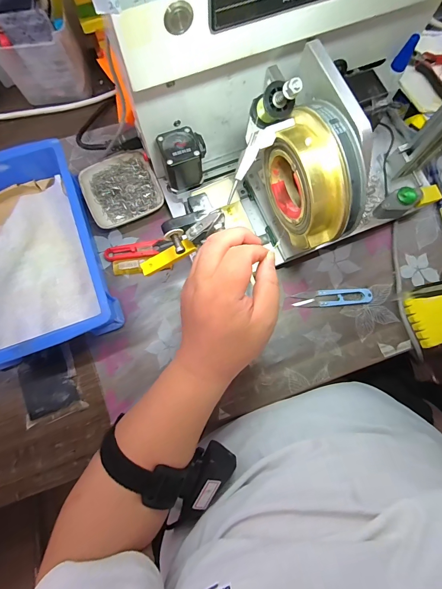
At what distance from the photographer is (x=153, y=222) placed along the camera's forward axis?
0.43 metres

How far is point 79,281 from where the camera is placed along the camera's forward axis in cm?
41.0

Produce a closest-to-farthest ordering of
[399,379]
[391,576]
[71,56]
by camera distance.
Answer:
[391,576], [71,56], [399,379]

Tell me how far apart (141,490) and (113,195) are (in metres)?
0.35

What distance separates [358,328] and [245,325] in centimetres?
24.0

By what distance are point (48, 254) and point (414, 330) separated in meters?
0.49

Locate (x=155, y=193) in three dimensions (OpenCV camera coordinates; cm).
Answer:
(-9.0, -13.9, 42.6)

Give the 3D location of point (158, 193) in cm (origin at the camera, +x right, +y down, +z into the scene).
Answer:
(-8.5, -13.8, 42.6)

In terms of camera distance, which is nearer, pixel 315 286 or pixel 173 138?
pixel 173 138

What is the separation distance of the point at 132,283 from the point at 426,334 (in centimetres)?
38.8

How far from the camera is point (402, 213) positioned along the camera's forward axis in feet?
1.33

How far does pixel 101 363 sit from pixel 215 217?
0.24 meters

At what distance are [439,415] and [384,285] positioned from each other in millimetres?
209

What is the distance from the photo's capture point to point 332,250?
17.02 inches

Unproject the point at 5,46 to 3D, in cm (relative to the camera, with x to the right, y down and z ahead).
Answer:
(-26.2, -30.1, 37.8)

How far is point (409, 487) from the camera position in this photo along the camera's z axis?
0.26m

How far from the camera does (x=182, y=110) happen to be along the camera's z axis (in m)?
0.34

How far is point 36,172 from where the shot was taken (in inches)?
16.08

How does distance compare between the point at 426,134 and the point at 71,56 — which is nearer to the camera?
the point at 426,134

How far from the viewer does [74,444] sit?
1.230 ft

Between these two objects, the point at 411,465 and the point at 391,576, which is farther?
the point at 411,465

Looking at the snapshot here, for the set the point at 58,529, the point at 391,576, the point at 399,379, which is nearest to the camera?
the point at 391,576

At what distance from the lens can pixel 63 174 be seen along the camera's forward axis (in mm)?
378
